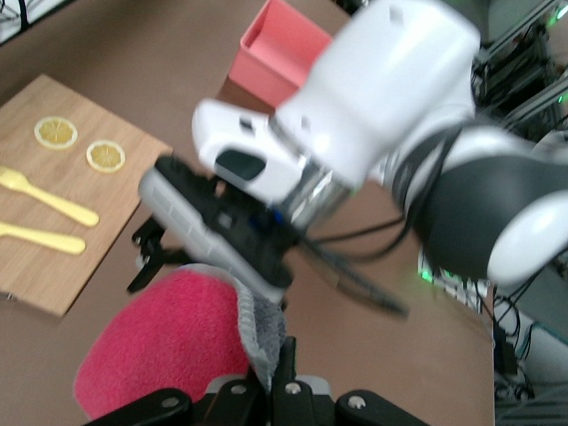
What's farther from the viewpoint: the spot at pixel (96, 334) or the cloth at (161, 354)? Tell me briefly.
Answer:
I think the spot at pixel (96, 334).
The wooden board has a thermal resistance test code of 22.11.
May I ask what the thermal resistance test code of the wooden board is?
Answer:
The wooden board's thermal resistance test code is 22.11.
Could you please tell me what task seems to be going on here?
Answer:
Two robot arms appear to be handling a soft fabric item above a table.
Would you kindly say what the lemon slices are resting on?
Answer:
The lemon slices are on a wooden board.
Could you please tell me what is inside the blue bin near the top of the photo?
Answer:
The bin is pink, not blue.
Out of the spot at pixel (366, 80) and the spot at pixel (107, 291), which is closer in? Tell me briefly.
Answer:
That would be the spot at pixel (366, 80).
